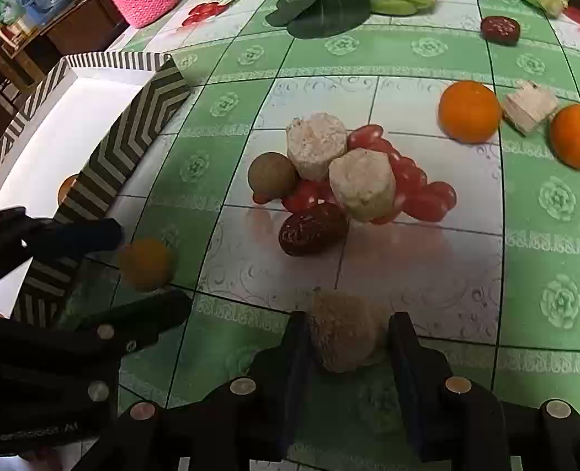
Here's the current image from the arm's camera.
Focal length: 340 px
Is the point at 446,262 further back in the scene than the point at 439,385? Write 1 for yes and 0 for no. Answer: 1
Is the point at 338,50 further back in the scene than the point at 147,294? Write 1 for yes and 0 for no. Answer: 1
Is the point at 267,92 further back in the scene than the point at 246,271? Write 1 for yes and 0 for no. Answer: 1
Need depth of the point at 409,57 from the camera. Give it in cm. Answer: 18 cm
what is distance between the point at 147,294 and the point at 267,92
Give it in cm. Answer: 14 cm
